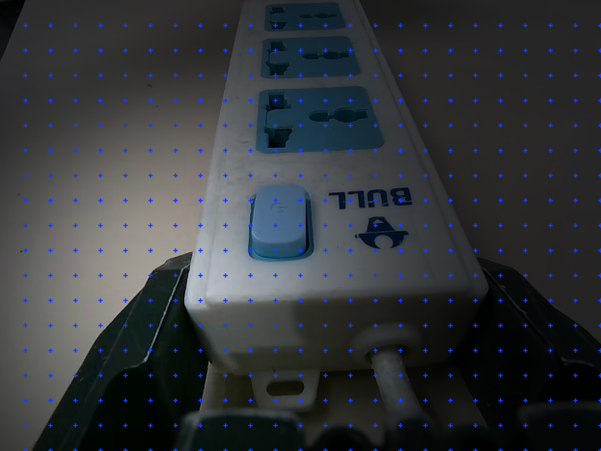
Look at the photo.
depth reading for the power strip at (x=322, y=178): 0.086 metres
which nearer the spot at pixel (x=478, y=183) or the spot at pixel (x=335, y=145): The spot at pixel (x=335, y=145)
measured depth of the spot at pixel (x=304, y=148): 0.094 metres
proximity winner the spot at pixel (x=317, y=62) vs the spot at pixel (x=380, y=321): The spot at pixel (x=380, y=321)
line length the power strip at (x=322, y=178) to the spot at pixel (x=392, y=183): 0.015 metres
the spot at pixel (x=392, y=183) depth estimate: 0.084 metres
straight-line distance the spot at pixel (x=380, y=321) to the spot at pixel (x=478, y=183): 0.086 metres
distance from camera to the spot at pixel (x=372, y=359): 0.076 metres
